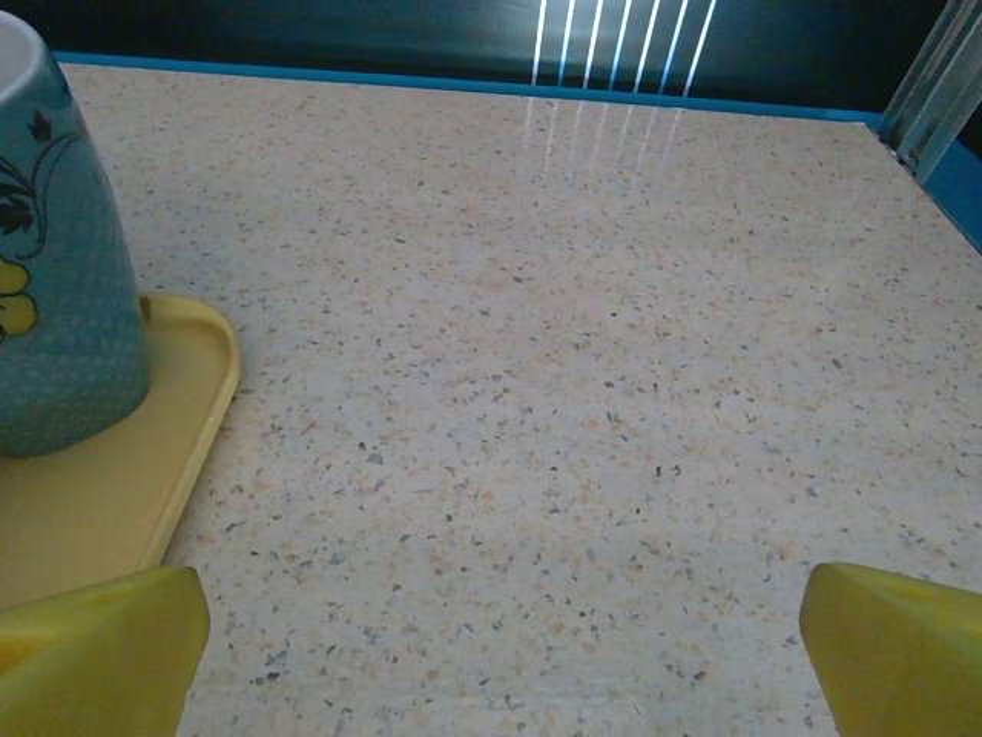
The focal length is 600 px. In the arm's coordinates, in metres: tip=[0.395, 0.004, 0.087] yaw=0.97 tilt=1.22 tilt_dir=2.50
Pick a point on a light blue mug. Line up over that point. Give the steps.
Light blue mug: pixel (72, 356)
Spot straight below the gripper: (473, 724)
Offset right in the picture ≈ -0.111 m
Offset up in the picture ≈ 0.074 m
Picture right, in the arm's axes = (cos(yaw), sin(yaw)) = (cos(0.97), sin(0.97)) = (0.565, 0.825)
Picture up, in the arm's axes = (-sin(yaw), cos(yaw)) = (-0.825, 0.565)
Move = offset right * picture right + offset up * picture up = -0.111 * (0.565, 0.825) + 0.074 * (-0.825, 0.565) = (-0.124, -0.050) m
Target = tip + move = (0.395, 0.004) + (-0.124, -0.050) = (0.271, -0.046) m
Distance to move = sqrt((-0.124)^2 + (-0.050)^2) = 0.134 m
Lined up to begin with (within 0.02 m)? 0.134 >= 0.02, so no
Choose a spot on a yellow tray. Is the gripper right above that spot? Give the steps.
Yellow tray: pixel (89, 513)
Spot straight below the gripper: (473, 724)
Offset right in the picture ≈ -0.112 m
Offset up in the picture ≈ 0.050 m
Picture right, in the arm's axes = (cos(yaw), sin(yaw)) = (cos(0.97), sin(0.97)) = (0.565, 0.825)
Picture up, in the arm's axes = (-sin(yaw), cos(yaw)) = (-0.825, 0.565)
Move = offset right * picture right + offset up * picture up = -0.112 * (0.565, 0.825) + 0.050 * (-0.825, 0.565) = (-0.105, -0.064) m
Target = tip + move = (0.395, 0.004) + (-0.105, -0.064) = (0.290, -0.060) m
Distance to move = sqrt((-0.105)^2 + (-0.064)^2) = 0.123 m
Lined up (within 0.02 m)? 0.123 >= 0.02, so no
